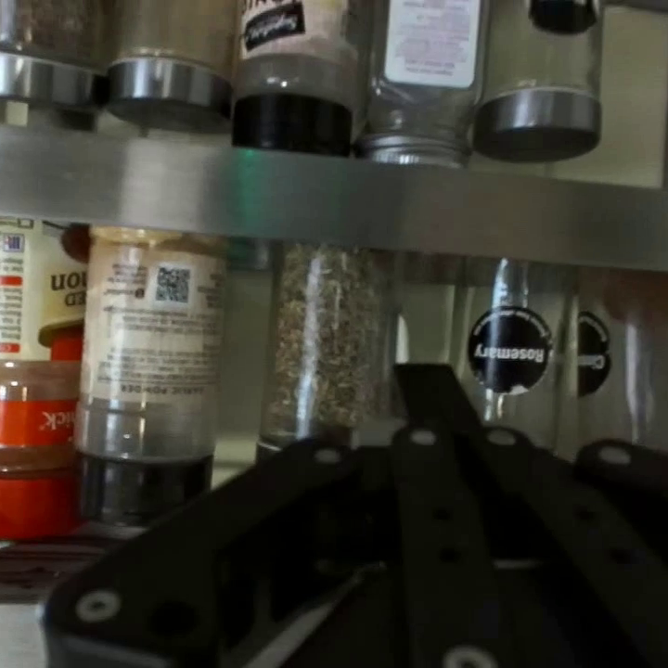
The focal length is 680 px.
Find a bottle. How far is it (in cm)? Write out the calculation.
Position in the image: (156, 270)
Endpoints: (80, 375), (217, 386)
Size in pixels = √((217 - 80)² + (386 - 375)²) = 137 px
Actual size ≈ 4.2 cm
Depth = focal length × actual size / size in pixels = 680 × 4.2 / 137 = 20.8 cm
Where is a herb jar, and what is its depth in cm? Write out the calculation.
Position in the image: (173, 58)
Endpoints: (112, 61), (232, 66)
Size in pixels = √((232 - 112)² + (66 - 61)²) = 120 px
Actual size ≈ 4.1 cm
Depth = focal length × actual size / size in pixels = 680 × 4.1 / 120 = 23.2 cm
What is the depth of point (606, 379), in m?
0.23
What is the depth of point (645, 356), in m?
0.23
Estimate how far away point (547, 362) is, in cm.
24.2
